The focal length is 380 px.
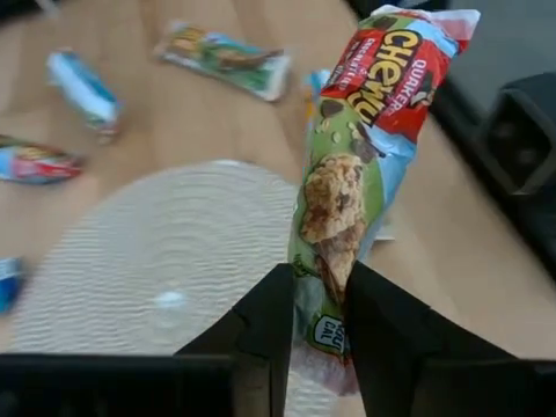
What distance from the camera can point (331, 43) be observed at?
1.038 feet

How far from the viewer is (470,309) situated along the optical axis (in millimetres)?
184

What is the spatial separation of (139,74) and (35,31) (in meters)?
0.192

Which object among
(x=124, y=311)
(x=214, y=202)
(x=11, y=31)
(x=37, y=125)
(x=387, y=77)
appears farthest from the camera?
(x=11, y=31)

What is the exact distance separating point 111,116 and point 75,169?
0.048 metres

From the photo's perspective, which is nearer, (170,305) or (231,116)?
(170,305)

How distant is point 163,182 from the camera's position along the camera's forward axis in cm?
25.2

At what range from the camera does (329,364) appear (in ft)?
0.299

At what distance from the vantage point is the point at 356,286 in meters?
0.085

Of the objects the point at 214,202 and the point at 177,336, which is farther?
the point at 214,202

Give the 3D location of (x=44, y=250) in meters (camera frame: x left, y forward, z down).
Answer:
(0.158, 0.247, 0.029)

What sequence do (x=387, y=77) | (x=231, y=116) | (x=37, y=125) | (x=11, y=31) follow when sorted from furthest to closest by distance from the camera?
(x=11, y=31) → (x=37, y=125) → (x=231, y=116) → (x=387, y=77)

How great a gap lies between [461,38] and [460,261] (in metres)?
0.119

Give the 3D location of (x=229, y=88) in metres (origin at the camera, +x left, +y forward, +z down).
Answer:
(0.039, 0.305, -0.098)

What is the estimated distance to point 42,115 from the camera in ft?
1.090

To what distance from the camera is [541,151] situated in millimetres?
176

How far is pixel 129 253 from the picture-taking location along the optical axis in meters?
0.226

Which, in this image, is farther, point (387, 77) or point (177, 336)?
point (177, 336)

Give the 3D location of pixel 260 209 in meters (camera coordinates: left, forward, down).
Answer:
(0.011, 0.226, 0.000)

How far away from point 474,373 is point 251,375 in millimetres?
25

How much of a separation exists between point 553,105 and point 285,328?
0.562 feet

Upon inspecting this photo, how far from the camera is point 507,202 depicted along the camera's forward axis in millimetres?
207

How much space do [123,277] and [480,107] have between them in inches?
9.89
